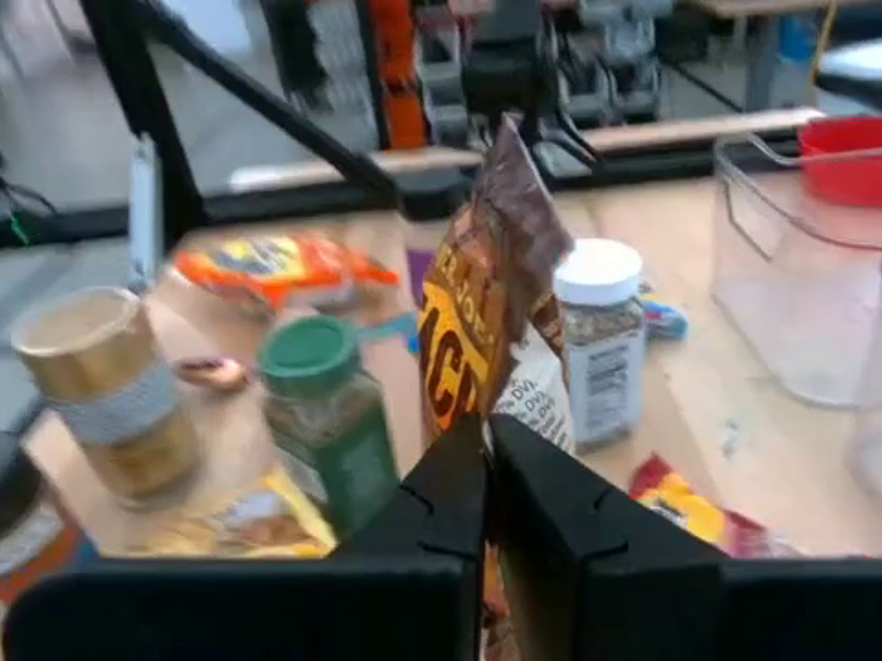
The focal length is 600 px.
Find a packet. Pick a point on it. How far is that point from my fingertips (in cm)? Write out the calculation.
Where the fingertips would meet: at (482, 434), depth ≈ 10.9 cm
Packet: at (272, 274), depth ≈ 42.8 cm
Forward = object depth − fingertip depth = 42.8 − 10.9 = 31.9 cm
Right of the fingertips ≈ -12.0 cm
Down from the fingertips ≈ -6.1 cm
Total distance = √(forward² + right² + down²) = √(31.9² + (-12.0)² + (-6.1)²) = 34.6 cm
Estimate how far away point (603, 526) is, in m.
0.06
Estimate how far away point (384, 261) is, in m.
0.54
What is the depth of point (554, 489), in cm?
7.3
